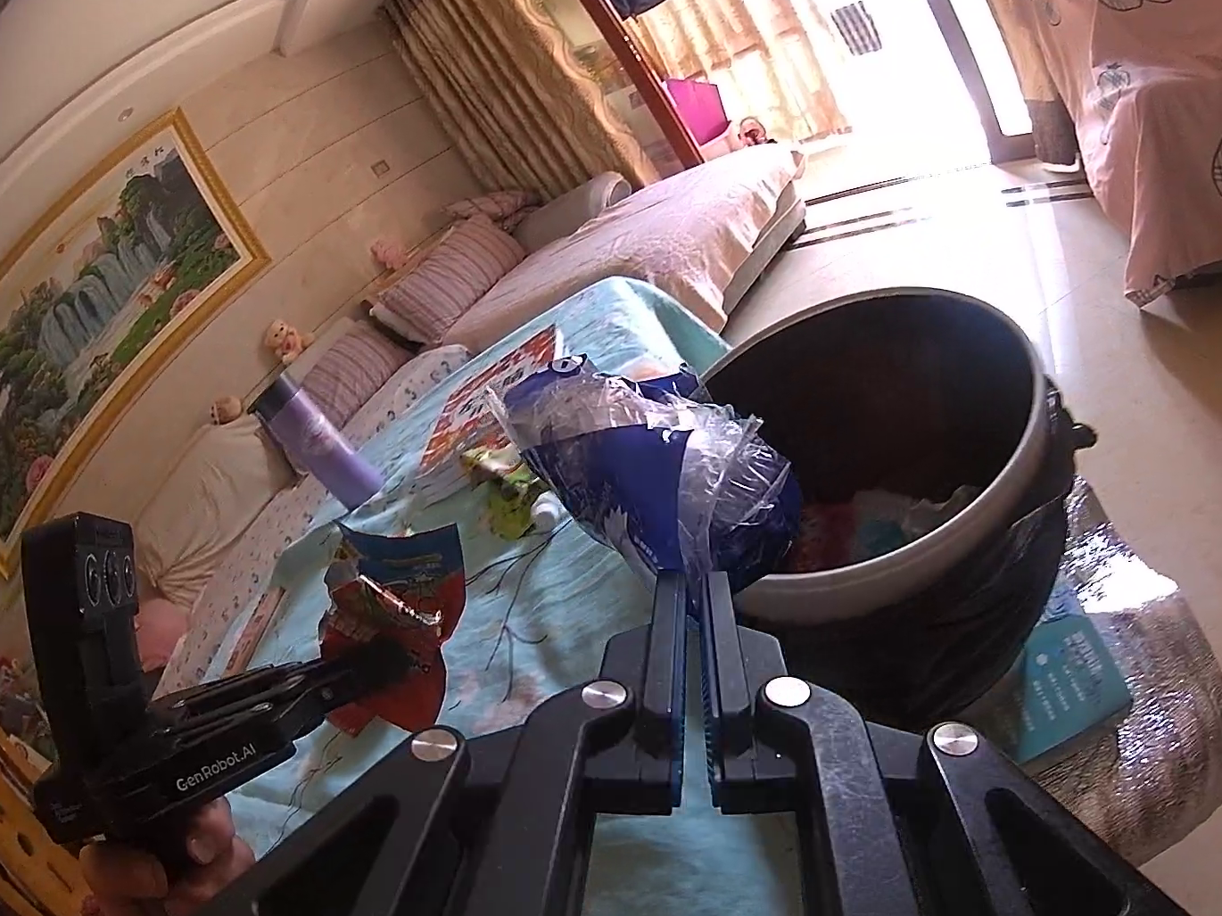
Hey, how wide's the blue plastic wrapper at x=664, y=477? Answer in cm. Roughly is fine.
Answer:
4 centimeters.
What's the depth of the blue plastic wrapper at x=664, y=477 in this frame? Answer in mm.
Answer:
129 millimeters.
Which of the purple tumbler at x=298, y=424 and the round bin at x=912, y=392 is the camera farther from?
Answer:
The purple tumbler.
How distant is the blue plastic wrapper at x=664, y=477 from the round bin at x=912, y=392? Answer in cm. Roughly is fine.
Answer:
24 centimeters.
